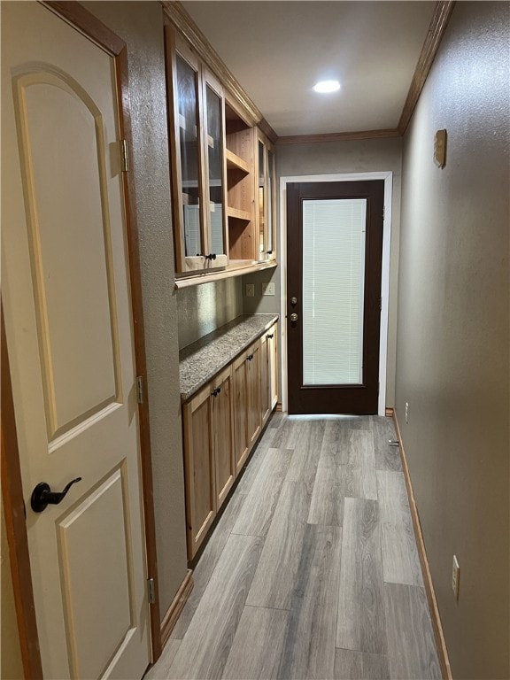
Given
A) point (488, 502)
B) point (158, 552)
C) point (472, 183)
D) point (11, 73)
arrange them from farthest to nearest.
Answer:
point (158, 552)
point (472, 183)
point (488, 502)
point (11, 73)

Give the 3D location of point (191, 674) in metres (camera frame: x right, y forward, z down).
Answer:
(-0.24, 1.83, 1.25)

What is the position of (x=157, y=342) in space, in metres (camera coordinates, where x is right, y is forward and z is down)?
(-0.38, 1.89, 0.01)

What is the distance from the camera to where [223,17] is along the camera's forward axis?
79.7 inches

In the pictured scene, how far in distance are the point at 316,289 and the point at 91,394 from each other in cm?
330

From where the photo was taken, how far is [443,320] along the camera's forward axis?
1999 mm

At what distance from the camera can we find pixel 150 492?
1797mm

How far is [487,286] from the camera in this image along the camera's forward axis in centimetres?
133

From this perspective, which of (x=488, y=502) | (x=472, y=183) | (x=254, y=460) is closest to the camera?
(x=488, y=502)

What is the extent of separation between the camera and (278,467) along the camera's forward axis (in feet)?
11.7

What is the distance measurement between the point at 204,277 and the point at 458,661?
6.15ft

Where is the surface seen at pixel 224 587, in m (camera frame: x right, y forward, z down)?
(-0.14, 2.31, 1.17)

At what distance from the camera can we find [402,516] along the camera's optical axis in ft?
9.44

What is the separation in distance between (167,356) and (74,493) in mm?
751

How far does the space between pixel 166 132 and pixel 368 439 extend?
2.99m

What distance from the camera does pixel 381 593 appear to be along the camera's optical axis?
2248mm

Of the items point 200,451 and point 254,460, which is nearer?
point 200,451

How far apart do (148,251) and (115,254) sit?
268 mm

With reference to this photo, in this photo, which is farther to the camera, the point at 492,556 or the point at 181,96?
the point at 181,96

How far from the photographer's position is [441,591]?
1934mm

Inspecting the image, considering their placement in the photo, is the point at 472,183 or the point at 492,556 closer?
the point at 492,556

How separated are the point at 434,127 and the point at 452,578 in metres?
1.96

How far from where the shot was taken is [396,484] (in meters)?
3.27
